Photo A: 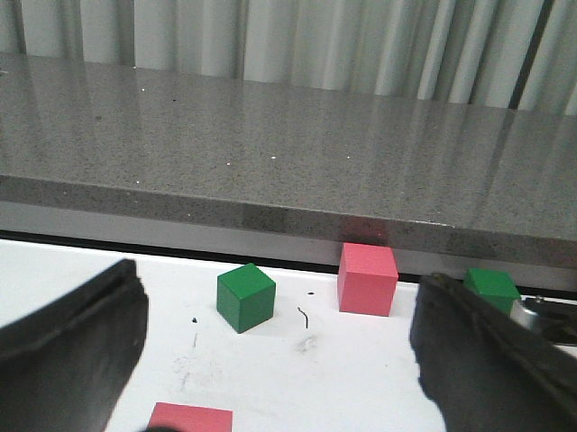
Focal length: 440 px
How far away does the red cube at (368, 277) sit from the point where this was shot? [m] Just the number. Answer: 0.504
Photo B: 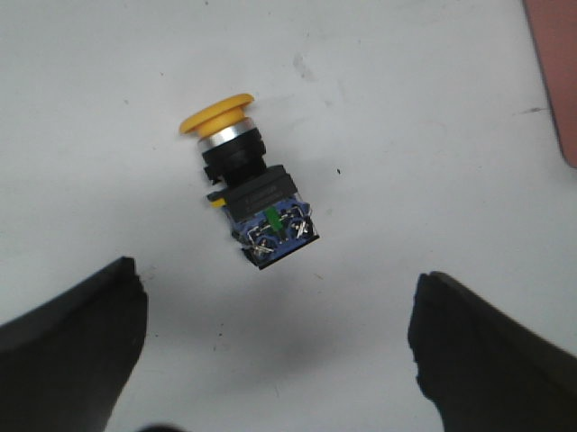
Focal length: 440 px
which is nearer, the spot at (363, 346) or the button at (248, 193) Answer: button at (248, 193)
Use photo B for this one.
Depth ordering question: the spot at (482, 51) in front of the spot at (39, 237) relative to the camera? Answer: No
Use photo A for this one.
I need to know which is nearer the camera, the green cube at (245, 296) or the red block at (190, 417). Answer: red block
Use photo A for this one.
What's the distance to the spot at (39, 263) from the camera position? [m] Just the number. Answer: 0.560
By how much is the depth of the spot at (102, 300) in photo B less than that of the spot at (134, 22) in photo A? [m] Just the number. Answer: 1.022
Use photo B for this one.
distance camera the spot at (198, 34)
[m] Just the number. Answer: 0.224
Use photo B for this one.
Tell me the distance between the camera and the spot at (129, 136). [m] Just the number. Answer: 0.214
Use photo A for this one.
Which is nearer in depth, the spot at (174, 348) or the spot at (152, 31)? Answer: spot at (174, 348)
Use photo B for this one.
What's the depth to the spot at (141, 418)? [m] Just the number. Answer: 0.210
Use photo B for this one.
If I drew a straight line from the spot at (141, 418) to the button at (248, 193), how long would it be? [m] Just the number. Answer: 0.119
